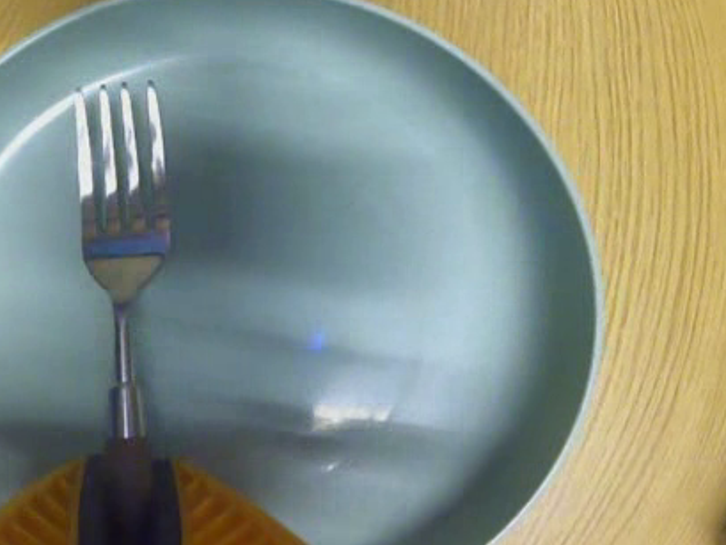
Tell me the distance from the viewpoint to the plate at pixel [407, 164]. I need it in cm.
Around 17.2 centimetres.
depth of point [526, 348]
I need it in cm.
Around 16.3 centimetres.
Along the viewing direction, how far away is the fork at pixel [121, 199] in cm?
Around 15.4 centimetres.
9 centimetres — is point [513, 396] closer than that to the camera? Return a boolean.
False
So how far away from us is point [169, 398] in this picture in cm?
Around 15.2 centimetres.
